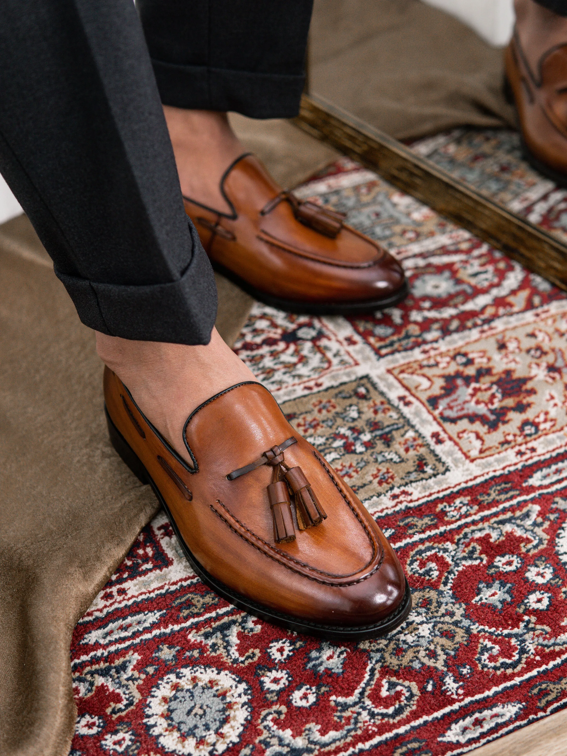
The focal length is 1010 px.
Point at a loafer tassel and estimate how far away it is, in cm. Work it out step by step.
Position in the image: (305, 499)
Opposite edges: (292, 467), (314, 524)
Span in pixels = √((314 - 292)² + (524 - 467)²) = 61 px
True span ≈ 4.0 cm
Distance from the camera = focal length · true span / span in pixels = 1010 · 4.0 / 61 = 66.2 cm
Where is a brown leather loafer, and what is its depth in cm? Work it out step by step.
Position in the image: (265, 516)
Opposite edges: (104, 373), (392, 627)
Span in pixels = √((392 - 104)² + (627 - 373)²) = 384 px
True span ≈ 25.7 cm
Distance from the camera = focal length · true span / span in pixels = 1010 · 25.7 / 384 = 67.6 cm
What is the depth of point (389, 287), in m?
0.90
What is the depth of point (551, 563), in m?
0.71
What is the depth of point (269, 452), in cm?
67.8
